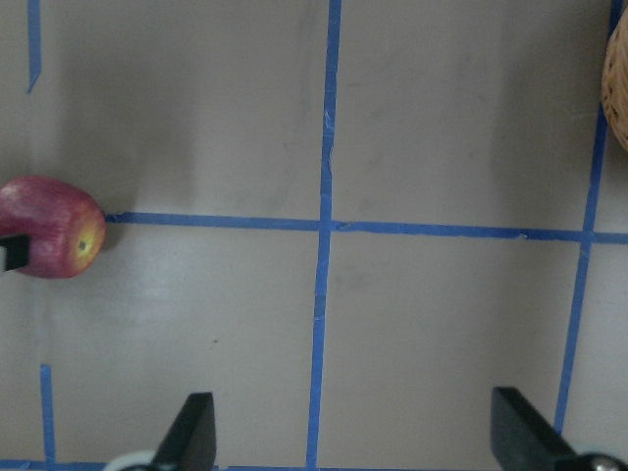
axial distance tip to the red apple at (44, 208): 18 cm
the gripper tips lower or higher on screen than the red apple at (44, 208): Lower
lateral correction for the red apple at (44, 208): Left
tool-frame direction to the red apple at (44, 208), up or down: Up
